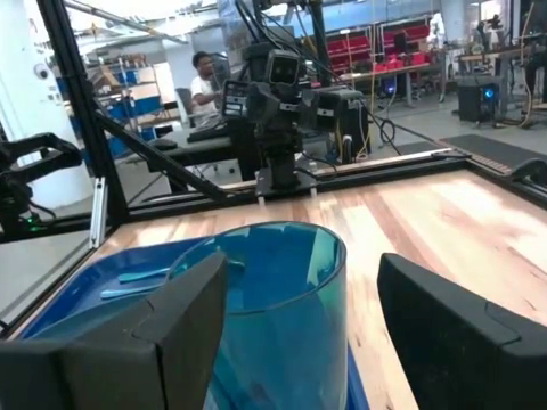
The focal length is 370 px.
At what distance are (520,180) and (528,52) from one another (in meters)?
4.950

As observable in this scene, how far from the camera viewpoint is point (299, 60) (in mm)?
579

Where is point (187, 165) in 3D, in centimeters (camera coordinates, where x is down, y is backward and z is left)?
(-13.1, -123.7, 28.7)

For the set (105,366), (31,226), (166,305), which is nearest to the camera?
(105,366)

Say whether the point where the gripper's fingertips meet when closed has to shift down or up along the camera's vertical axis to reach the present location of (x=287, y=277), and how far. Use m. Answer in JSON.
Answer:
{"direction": "down", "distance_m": 0.020}

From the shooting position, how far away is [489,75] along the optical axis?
4734mm

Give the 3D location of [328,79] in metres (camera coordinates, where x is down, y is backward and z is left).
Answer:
(-0.568, -1.686, -0.249)

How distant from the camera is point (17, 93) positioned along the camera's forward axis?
3808mm

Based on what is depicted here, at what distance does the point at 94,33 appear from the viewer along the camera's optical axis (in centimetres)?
440.7

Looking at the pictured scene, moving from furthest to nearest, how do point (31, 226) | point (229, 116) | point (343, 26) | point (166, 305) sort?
point (343, 26) → point (31, 226) → point (229, 116) → point (166, 305)

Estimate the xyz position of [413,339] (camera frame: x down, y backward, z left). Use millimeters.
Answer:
(31, -84, -32)

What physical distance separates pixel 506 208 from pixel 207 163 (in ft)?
2.990

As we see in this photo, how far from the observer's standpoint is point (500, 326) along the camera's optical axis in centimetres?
6.4

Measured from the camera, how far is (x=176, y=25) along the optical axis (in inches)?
182.35

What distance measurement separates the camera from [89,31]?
4.388 meters

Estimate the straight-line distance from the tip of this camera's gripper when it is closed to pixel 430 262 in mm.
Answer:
398

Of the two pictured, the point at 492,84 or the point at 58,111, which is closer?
the point at 58,111

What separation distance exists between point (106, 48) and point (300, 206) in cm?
472.8

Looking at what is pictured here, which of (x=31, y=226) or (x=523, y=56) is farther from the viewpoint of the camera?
(x=523, y=56)

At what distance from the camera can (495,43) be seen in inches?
179.96

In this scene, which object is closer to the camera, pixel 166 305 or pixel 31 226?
pixel 166 305

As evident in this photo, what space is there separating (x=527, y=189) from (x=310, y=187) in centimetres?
36.8

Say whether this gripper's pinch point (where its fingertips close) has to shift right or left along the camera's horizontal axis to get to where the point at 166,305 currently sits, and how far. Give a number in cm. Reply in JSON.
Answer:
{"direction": "left", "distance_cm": 3.0}

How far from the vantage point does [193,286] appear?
0.271 ft

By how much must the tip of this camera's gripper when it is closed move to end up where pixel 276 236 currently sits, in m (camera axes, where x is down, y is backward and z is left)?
(-0.002, -0.098, 0.008)

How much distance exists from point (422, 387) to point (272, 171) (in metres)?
0.692

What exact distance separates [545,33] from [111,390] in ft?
18.103
